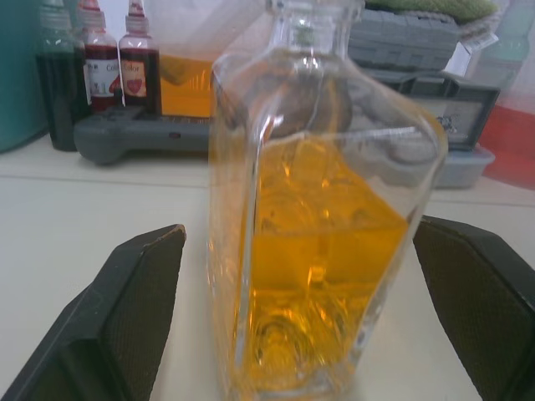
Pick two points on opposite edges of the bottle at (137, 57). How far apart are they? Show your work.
True span ≈ 3.6 cm
Endpoints: (121, 59), (158, 55)
Span in pixels = √((158 − 121)² + (59 − 55)²) = 37 px
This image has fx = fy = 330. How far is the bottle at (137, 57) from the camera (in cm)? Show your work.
Distance from the camera = focal length × true span / span in pixels = 330 × 3.6 / 37 = 32.1 cm
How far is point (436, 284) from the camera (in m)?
0.086
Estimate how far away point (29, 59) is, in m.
0.269
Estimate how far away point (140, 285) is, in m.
0.067
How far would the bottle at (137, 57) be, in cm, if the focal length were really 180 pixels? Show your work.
Distance from the camera = focal length × true span / span in pixels = 180 × 3.6 / 37 = 17.5 cm
